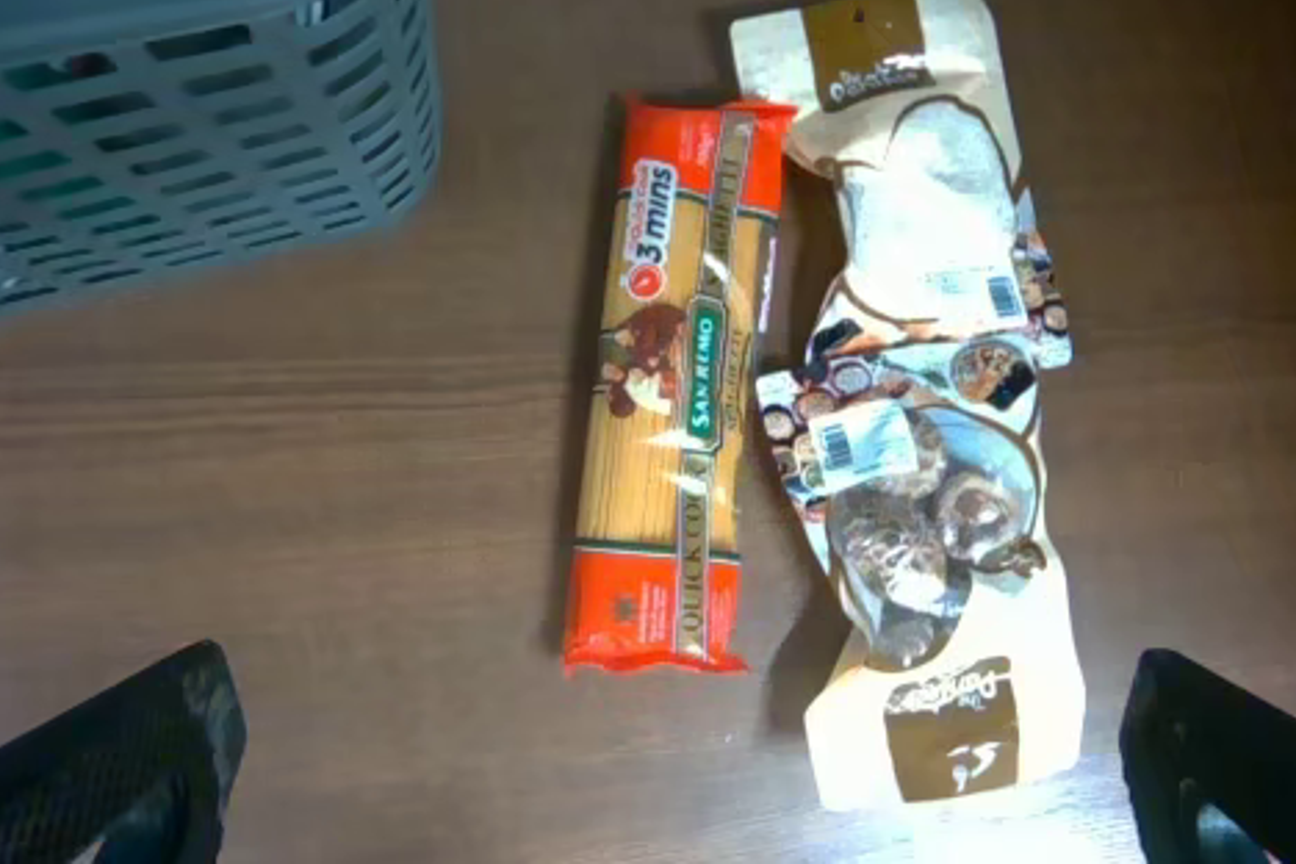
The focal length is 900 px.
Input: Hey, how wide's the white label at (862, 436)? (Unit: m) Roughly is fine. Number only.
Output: 0.05
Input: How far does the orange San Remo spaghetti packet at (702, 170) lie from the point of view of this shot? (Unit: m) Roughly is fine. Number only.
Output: 0.47
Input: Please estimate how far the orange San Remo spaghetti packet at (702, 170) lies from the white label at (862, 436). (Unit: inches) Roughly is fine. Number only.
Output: 6
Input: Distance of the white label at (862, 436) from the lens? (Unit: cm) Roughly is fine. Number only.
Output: 47
